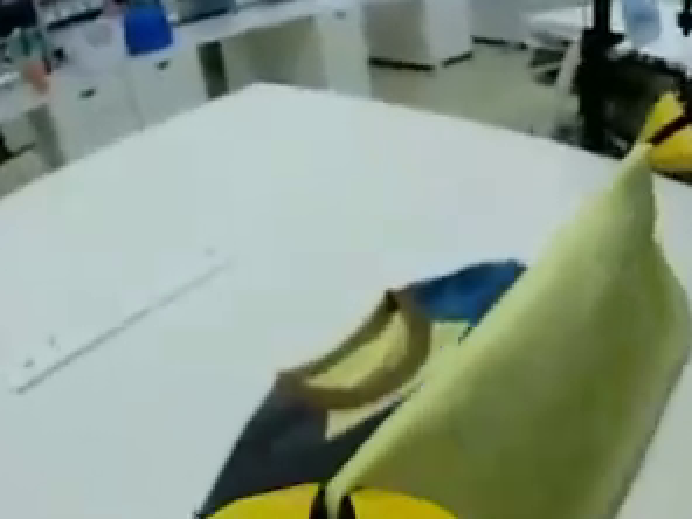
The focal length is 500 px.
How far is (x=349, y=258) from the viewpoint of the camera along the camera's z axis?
0.49m

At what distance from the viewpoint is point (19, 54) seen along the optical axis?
4165 millimetres

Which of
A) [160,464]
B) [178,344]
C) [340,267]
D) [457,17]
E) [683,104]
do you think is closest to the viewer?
[683,104]

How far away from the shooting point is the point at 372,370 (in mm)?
358

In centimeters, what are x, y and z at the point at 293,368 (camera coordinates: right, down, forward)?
(-4.0, 8.2, 37.0)

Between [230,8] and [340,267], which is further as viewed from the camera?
[230,8]

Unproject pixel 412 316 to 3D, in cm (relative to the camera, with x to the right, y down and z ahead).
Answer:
(5.5, 4.6, 40.2)

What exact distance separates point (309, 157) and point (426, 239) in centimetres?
28.7

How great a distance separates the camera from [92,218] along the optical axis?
650mm

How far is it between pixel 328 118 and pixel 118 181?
0.38m

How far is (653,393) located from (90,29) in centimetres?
259.3

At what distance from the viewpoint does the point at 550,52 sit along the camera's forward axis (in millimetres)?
2222

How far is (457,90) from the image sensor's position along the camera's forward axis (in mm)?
3476

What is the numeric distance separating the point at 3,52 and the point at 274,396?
5828 mm

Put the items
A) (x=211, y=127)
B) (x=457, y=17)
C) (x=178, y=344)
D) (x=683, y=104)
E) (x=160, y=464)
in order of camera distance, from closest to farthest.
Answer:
(x=683, y=104)
(x=160, y=464)
(x=178, y=344)
(x=211, y=127)
(x=457, y=17)

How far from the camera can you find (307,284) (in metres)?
0.46

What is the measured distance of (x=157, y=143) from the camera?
89.1 cm

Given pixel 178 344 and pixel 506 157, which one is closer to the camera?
pixel 178 344

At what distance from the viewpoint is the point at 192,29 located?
2897mm

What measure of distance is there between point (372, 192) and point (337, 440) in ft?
1.16

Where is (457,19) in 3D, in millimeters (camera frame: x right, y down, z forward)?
(1015, -2176, 4060)

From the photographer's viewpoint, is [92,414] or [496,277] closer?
[92,414]

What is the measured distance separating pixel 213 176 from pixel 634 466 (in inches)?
25.16
